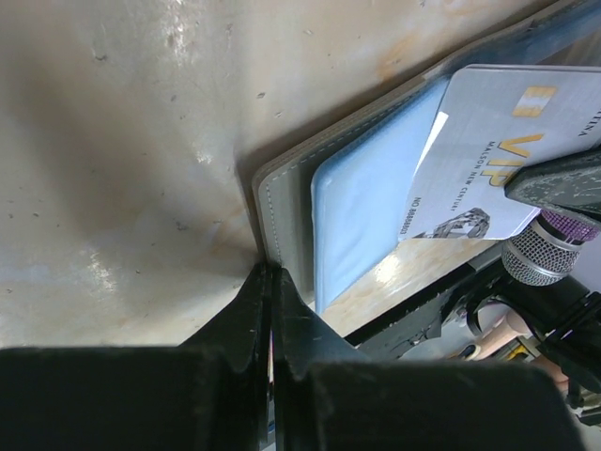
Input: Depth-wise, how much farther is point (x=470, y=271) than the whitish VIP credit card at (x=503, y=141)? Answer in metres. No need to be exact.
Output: 0.24
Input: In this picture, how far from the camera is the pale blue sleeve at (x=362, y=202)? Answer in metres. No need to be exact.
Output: 0.14
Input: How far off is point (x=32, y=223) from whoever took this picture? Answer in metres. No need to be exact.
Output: 0.08
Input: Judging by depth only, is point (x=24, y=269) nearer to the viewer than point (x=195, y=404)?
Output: no
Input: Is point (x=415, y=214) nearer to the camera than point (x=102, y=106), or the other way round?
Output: point (x=102, y=106)
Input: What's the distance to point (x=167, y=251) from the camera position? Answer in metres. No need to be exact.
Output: 0.11
